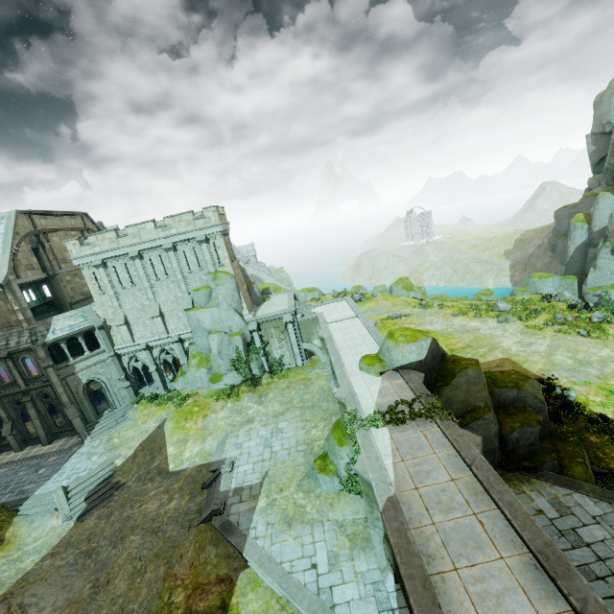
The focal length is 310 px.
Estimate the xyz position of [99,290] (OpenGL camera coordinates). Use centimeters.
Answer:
(-1959, 158, -2895)

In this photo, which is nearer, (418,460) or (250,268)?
(418,460)

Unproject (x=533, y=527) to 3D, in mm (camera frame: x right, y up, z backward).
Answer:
(6386, -6197, -8641)

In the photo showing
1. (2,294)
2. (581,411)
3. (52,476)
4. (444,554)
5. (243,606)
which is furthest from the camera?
(2,294)

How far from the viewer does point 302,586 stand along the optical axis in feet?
42.5

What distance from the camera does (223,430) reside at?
24.2 meters

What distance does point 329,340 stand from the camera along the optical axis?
24109 millimetres

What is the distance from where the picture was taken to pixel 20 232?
2797 centimetres

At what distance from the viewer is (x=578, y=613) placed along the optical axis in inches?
270

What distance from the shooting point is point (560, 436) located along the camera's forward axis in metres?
17.8

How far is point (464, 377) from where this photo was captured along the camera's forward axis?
1664 cm

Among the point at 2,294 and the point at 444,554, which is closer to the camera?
the point at 444,554

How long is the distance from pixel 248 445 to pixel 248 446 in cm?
11

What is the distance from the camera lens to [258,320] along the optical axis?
30.0m

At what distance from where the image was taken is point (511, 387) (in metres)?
16.9

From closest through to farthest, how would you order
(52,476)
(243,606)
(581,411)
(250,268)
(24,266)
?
(243,606) < (581,411) < (52,476) < (24,266) < (250,268)

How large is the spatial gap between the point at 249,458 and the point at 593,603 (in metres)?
17.8

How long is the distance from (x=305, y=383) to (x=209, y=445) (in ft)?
31.2

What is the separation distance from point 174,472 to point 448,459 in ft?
63.9

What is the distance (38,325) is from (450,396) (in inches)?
1301

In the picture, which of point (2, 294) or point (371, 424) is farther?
point (2, 294)

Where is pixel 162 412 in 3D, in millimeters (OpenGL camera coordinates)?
(-13139, -9560, -27938)

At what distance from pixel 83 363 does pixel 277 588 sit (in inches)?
1022
